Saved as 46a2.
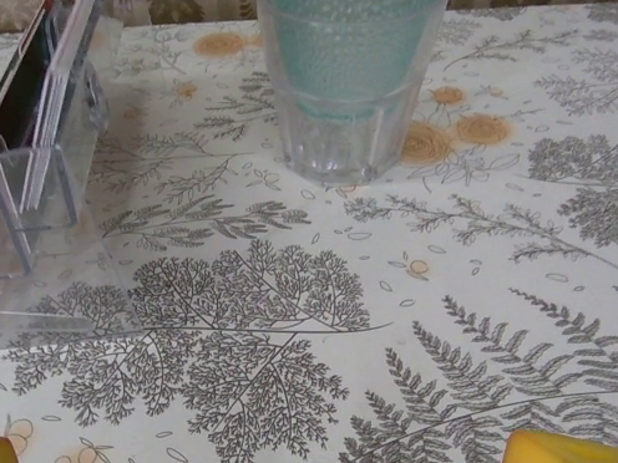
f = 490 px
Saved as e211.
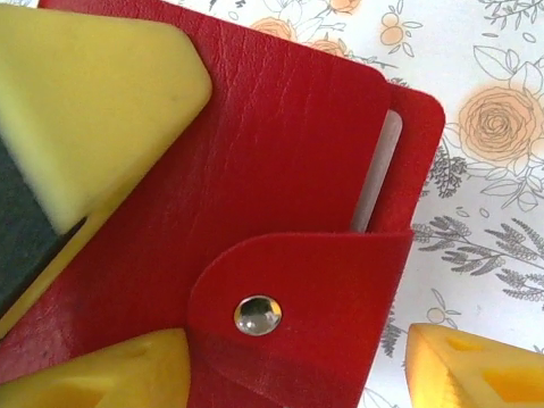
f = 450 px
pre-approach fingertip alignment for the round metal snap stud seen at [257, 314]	0.3 inches left and 0.4 inches up
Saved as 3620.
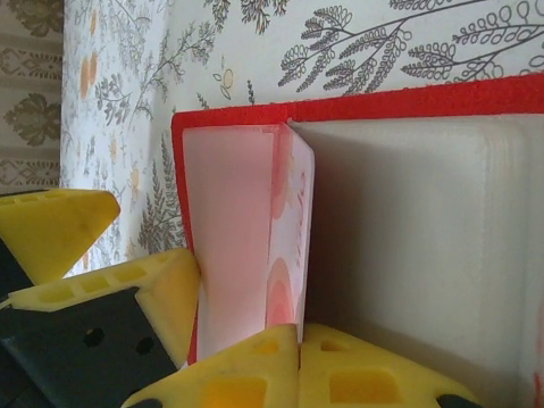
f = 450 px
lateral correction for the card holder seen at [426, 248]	Right
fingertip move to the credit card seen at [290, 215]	0.1 inches left, 0.7 inches up and 0.9 inches forward
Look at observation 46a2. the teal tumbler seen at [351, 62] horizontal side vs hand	Right
